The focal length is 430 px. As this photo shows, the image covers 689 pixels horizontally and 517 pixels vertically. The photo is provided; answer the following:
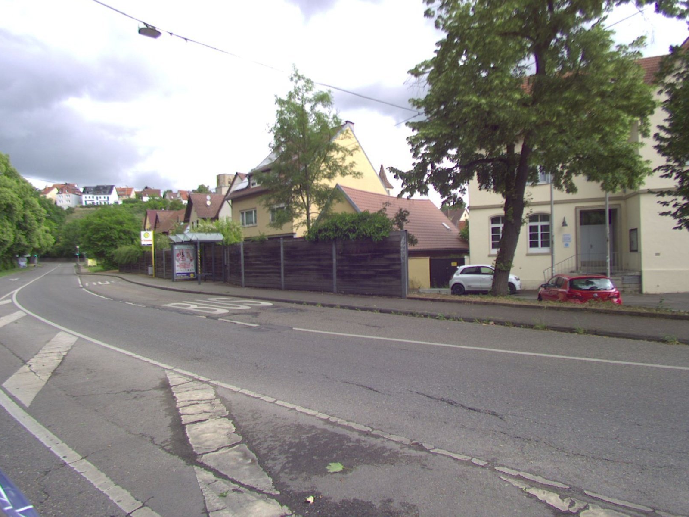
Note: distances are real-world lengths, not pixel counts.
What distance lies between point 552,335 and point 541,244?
909 inches

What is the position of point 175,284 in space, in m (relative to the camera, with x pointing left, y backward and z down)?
(9.78, -24.62, 1.45)

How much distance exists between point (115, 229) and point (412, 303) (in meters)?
44.0

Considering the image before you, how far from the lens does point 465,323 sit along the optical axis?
9.44m

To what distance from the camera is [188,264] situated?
2622 centimetres

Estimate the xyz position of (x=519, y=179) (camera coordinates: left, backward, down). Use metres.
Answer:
(-5.35, -13.37, -2.38)

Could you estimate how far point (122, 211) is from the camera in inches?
2039

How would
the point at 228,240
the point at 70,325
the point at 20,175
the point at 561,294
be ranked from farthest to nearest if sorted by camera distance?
the point at 20,175 → the point at 228,240 → the point at 561,294 → the point at 70,325

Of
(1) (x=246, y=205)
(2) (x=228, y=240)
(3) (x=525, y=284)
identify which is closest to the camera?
(2) (x=228, y=240)

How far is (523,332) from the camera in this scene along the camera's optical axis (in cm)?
838

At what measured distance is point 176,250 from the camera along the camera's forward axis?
25758 mm

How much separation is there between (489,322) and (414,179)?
6.99 metres

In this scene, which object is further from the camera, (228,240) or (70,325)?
(228,240)

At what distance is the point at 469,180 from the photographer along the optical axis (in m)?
16.3

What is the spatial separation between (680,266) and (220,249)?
22.5 metres

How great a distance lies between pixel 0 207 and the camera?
4728 cm

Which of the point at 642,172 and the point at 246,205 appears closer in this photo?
the point at 642,172

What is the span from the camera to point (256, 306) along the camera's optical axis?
45.3 ft

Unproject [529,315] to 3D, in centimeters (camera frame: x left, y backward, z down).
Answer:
(-406, -959, 122)

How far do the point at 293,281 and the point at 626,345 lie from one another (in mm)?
11932

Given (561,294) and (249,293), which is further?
(249,293)

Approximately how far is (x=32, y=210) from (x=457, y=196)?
5679 centimetres

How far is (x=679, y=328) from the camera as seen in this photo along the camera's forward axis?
25.2 ft
